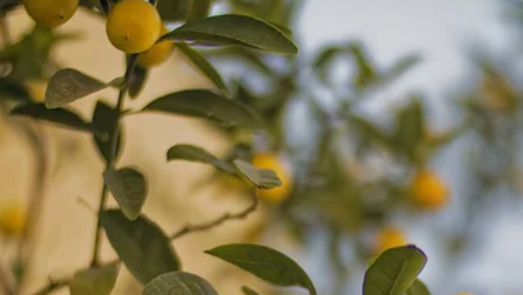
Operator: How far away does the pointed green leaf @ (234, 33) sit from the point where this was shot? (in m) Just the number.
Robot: 0.565
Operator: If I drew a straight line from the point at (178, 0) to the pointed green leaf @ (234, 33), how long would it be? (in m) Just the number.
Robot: 0.084
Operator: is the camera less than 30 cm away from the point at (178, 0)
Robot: no
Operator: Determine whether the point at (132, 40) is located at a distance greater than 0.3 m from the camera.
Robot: yes
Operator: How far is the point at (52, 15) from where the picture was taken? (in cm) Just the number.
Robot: 57.3
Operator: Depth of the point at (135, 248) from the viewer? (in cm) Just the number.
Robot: 62.5
